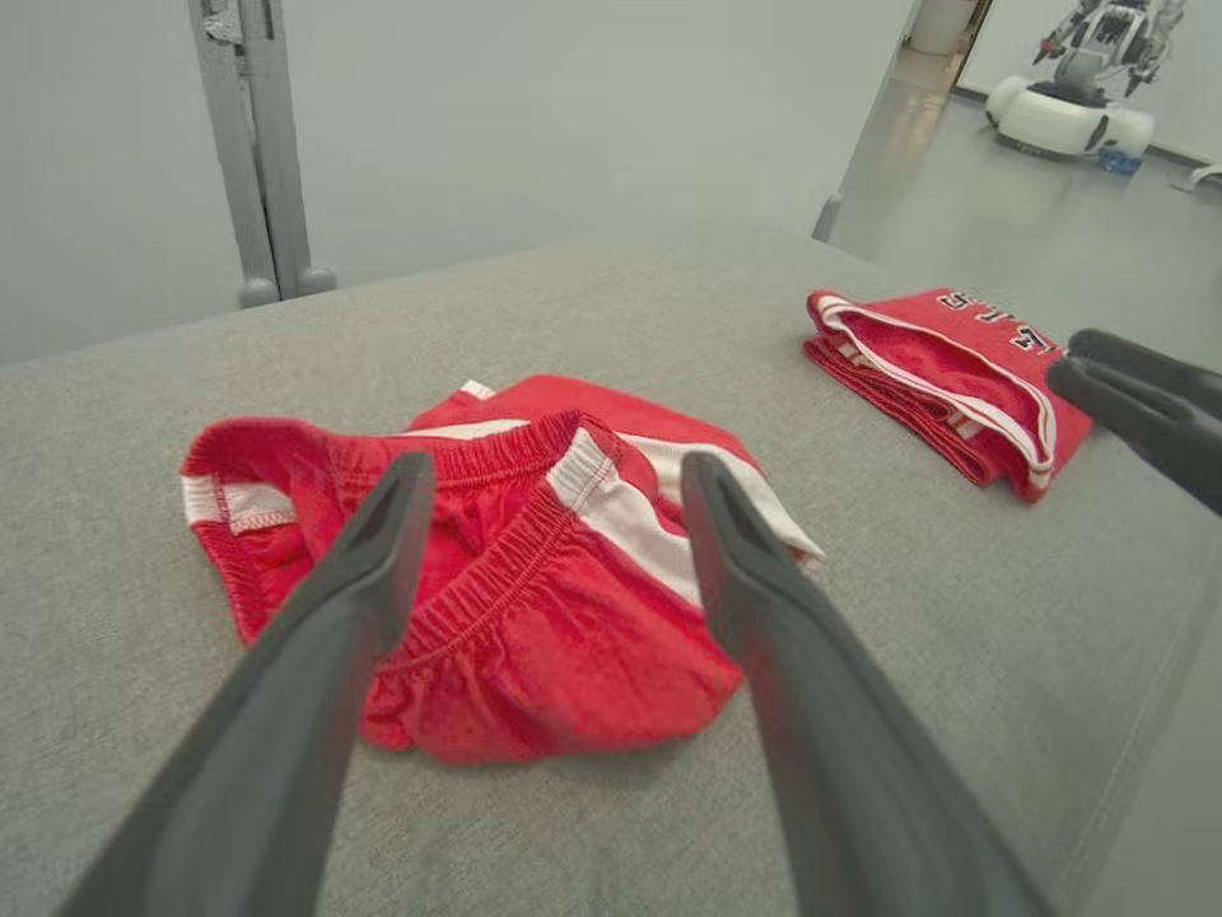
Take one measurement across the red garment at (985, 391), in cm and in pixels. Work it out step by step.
True size ≈ 14.7 cm
Edges: (869, 303), (1071, 456)
Size in pixels = sqrt((1071 - 869)^2 + (456 - 303)^2) = 253 px
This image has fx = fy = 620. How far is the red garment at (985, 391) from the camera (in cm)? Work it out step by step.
Depth = focal length * true size / size in pixels = 620 * 14.7 / 253 = 36.0 cm
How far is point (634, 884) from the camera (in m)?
0.184
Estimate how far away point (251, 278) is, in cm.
67.1
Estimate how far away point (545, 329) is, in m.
0.402
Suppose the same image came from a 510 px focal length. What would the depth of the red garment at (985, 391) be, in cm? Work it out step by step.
Depth = focal length * true size / size in pixels = 510 * 14.7 / 253 = 29.6 cm
